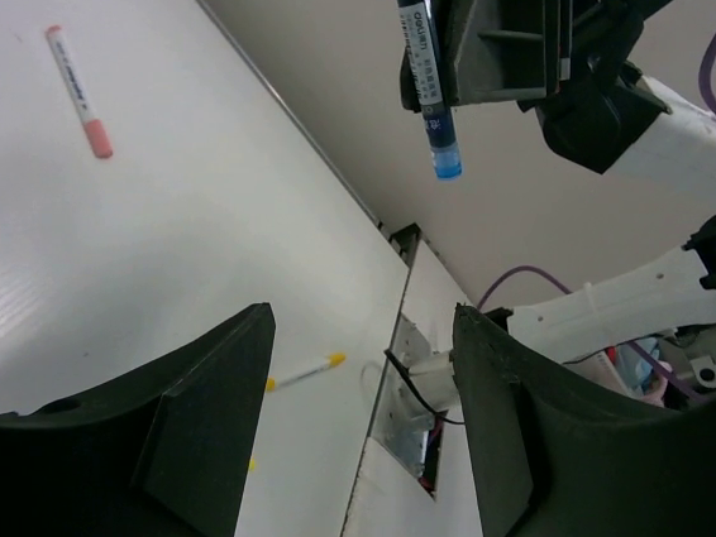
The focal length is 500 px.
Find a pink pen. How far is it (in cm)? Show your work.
Location: (92, 126)
Edges: (51, 26), (106, 158)
Apparent size = √((106 - 51)² + (158 - 26)²) = 143 px
Real size ≈ 12.6 cm
Distance = focal length · real size / apparent size = 500 · 12.6 / 143 = 44.1 cm
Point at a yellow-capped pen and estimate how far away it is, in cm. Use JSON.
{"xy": [334, 358], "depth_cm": 53.8}
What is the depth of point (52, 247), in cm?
34.7
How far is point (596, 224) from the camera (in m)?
0.79
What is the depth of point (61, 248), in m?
0.35
